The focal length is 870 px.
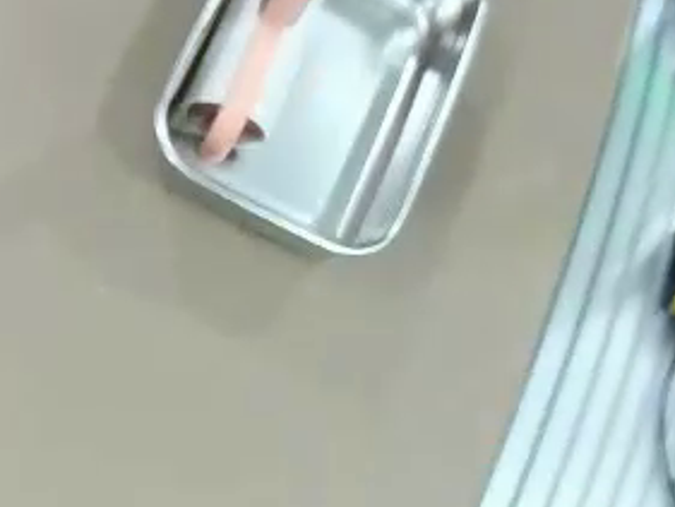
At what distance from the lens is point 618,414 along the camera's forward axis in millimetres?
692

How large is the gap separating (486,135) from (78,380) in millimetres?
271

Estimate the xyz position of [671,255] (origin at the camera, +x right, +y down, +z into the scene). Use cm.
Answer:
(29.8, -0.3, 74.0)

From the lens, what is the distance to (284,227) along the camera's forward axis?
1.299 ft

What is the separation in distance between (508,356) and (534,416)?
0.639 ft

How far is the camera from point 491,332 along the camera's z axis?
487 millimetres

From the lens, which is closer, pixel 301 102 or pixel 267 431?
pixel 267 431

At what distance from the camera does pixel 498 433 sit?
0.479 metres

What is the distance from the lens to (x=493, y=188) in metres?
0.503

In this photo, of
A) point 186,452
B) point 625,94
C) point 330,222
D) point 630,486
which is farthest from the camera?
point 625,94

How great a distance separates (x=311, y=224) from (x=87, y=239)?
0.117 meters

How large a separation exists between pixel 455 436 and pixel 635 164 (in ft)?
1.254

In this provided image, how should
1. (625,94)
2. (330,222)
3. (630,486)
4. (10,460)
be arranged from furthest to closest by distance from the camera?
(625,94)
(630,486)
(330,222)
(10,460)

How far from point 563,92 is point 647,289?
26.0 centimetres

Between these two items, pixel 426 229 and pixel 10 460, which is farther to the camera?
pixel 426 229

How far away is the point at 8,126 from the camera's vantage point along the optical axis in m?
0.410

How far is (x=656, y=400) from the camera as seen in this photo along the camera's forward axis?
71.0 cm

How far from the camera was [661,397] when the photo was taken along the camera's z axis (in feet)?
2.337

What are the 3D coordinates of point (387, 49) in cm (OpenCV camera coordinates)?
(3.1, -11.7, 49.3)

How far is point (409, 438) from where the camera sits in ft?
1.507

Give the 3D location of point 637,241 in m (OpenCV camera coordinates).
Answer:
(0.261, -0.015, 0.728)

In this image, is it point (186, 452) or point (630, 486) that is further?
point (630, 486)

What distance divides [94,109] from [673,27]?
0.596m
